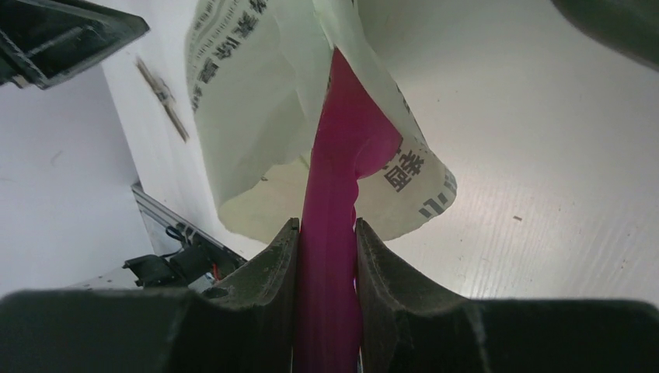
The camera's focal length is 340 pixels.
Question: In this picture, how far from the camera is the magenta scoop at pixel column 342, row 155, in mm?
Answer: Approx. 152 millimeters.

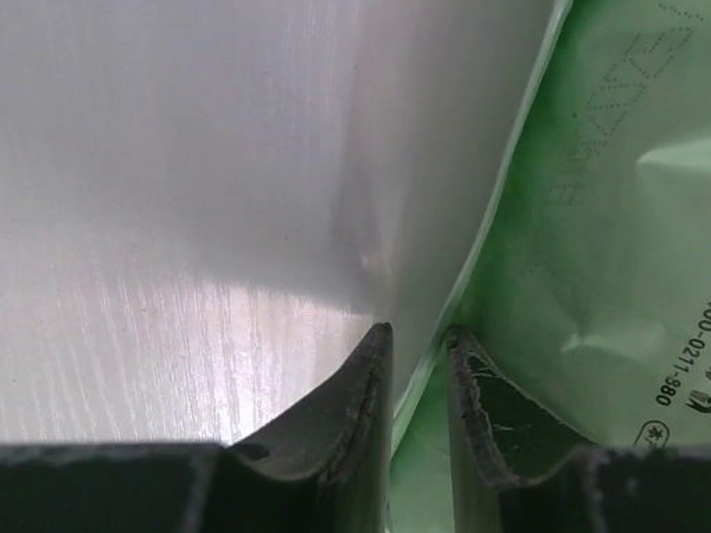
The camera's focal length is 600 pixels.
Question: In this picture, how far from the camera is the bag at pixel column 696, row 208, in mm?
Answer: Approx. 112 millimeters.

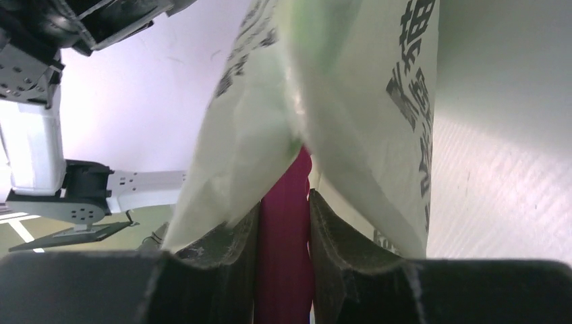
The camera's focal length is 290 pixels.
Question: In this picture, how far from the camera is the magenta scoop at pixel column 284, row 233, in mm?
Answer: Approx. 116 millimeters.

